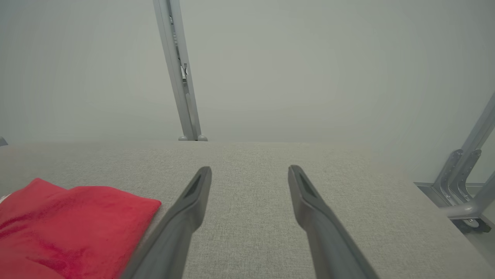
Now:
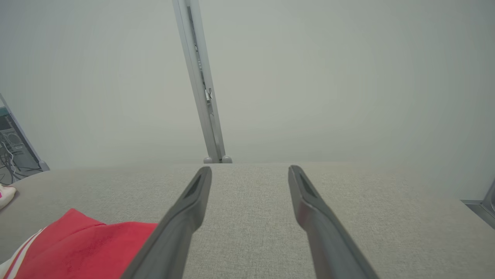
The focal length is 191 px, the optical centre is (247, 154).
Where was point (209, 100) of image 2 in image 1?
[184, 79]
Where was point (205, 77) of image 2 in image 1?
[180, 52]
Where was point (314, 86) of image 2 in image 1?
[290, 69]
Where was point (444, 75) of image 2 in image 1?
[408, 67]
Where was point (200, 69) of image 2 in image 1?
[175, 44]
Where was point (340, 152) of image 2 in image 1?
[311, 135]
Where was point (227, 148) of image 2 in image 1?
[203, 128]
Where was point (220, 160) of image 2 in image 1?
[196, 139]
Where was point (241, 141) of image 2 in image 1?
[217, 121]
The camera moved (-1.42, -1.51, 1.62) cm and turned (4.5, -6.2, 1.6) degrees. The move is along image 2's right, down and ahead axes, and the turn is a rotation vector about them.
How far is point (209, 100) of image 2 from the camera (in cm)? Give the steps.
Match in image 1: (184, 79)
Lens distortion: small
Corrected for the turn = (184, 79) rotated by (-4.5, 6.2, -1.6) degrees = (206, 99)
Disparity in x = 206 − 209 = -3 px, too small to triangulate
Estimated depth ≈ 67.4 cm
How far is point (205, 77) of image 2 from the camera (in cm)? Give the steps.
Match in image 1: (180, 52)
Lens distortion: small
Corrected for the turn = (180, 52) rotated by (-4.5, 6.2, -1.6) degrees = (202, 75)
Disparity in x = 202 − 205 = -3 px, too small to triangulate
Estimated depth ≈ 63.7 cm
